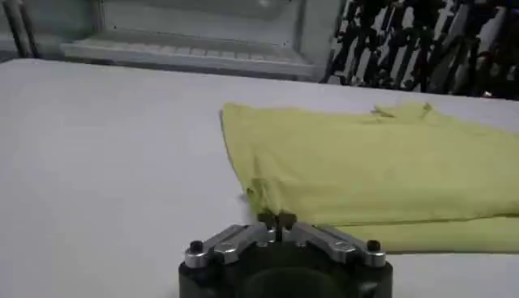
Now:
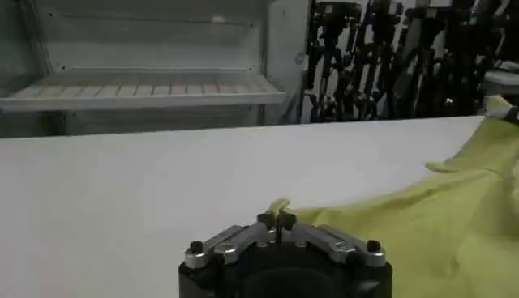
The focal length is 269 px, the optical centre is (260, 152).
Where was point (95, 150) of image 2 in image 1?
[136, 76]
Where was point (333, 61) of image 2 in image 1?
[367, 41]
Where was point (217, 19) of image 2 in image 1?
out of view
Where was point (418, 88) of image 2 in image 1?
[456, 80]
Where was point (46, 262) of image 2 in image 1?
[95, 129]
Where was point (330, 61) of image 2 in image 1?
[364, 41]
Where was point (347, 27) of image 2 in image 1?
[385, 6]
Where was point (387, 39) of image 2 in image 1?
[428, 24]
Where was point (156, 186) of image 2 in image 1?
[182, 103]
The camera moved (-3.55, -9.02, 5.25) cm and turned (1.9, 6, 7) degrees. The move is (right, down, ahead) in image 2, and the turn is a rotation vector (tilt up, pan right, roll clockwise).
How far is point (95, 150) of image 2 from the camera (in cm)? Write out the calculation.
In image 1: (136, 76)
Lens distortion: small
With the camera's turn undone = (136, 76) rotated by (-1.9, -6, -7) degrees = (93, 100)
Disparity in y = 100 - 150 = -50 px
Pixels from centre = 100 - 152 = -52 px
Depth = (focal length * move down - pixels from centre * move ahead) / disparity = (269 * (-9.02) - (-52) * 5.25) / (-50) = (-2426.38 - (-273)) / (-50) = -2153.38 / (-50) = 43.1 cm
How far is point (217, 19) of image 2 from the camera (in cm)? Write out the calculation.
In image 1: out of view, so can't triangulate
Depth ~ 117.9 cm
